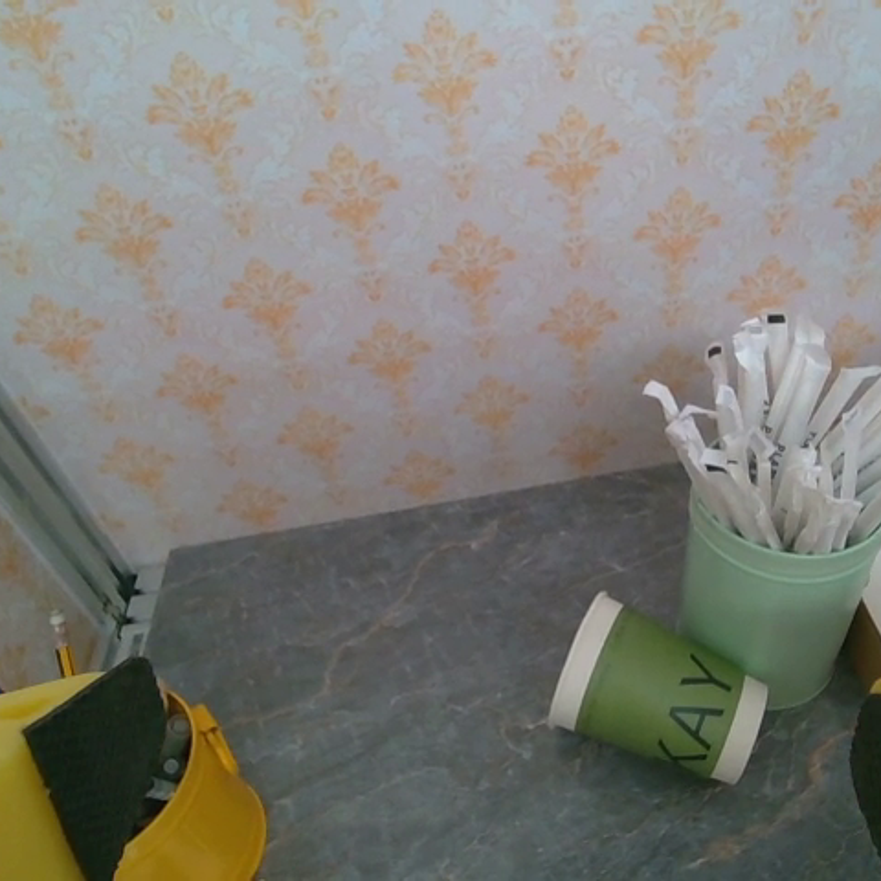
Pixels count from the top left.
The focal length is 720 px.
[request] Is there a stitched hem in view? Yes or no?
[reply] No
[request] Before I do anything, I need to know how wide the lidless dark green cup is. Report lengths in inches. If it isn't there, say 'none'.
[reply] About 3 inches
